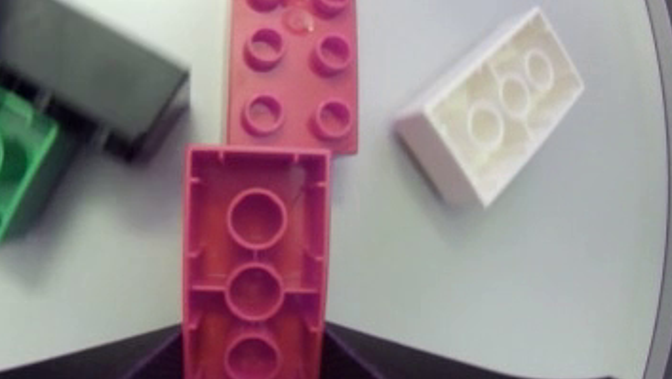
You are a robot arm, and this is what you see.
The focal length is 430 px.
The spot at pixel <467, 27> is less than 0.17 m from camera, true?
yes
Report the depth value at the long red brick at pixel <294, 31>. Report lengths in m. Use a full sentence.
Seen from the camera, the long red brick at pixel <294, 31> lies at a depth of 0.106 m.
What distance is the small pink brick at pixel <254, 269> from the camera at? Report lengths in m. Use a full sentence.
The depth of the small pink brick at pixel <254, 269> is 0.096 m.
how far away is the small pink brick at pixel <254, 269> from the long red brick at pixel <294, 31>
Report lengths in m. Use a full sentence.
Going straight from the long red brick at pixel <294, 31> to the small pink brick at pixel <254, 269> covers 0.060 m.
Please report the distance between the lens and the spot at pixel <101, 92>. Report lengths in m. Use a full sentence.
From where the picture was taken, the spot at pixel <101, 92> is about 0.073 m away.
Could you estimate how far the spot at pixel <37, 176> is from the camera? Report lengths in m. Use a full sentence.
The estimated depth of the spot at pixel <37, 176> from the camera is 0.077 m.
